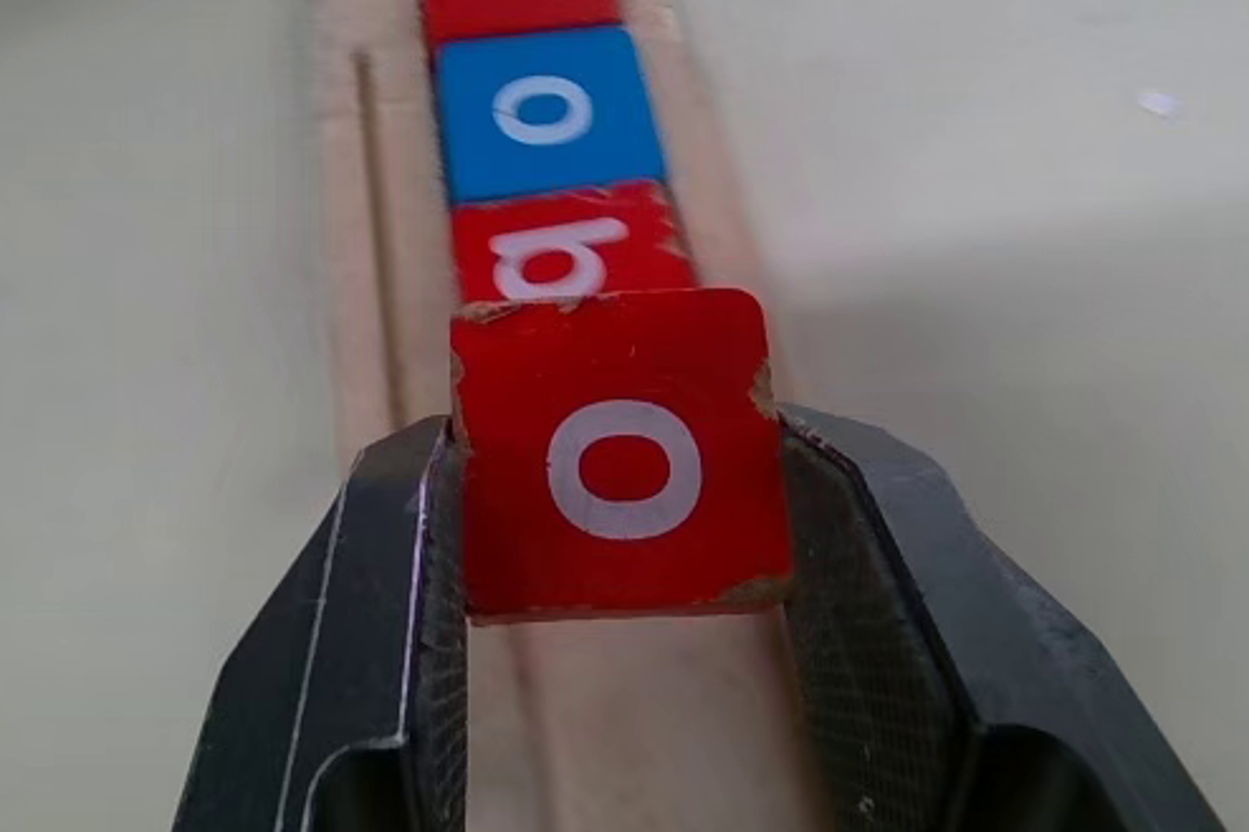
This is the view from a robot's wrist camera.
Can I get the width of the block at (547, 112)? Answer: 3.1 cm
